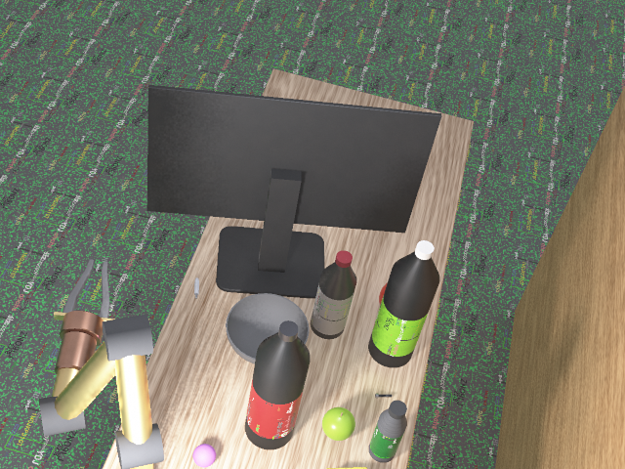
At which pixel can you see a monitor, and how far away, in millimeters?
(282, 176), 1789 millimeters

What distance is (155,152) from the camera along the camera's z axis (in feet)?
5.803

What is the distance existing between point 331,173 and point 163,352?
1.508 ft

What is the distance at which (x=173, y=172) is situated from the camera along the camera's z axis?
1.807 m

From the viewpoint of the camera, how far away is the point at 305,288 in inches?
77.57

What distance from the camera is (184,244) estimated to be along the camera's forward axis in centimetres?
287.3

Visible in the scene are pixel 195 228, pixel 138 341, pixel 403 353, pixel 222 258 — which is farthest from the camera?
pixel 195 228

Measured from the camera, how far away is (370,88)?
135.65 inches

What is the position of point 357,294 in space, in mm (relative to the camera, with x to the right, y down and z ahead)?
(92, 122, 1991)

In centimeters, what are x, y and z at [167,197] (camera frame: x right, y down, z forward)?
(-27.5, -6.9, 185.9)

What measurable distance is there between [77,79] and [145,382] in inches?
79.72

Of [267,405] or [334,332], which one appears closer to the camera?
[267,405]

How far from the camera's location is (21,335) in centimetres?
259.7

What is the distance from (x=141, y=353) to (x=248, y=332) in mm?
471

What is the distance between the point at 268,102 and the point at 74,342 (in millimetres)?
517

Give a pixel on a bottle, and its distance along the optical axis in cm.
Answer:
(389, 432), 167.2 cm

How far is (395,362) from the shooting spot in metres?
1.873

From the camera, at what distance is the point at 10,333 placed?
102.22 inches

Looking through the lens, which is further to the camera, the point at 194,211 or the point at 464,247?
the point at 464,247
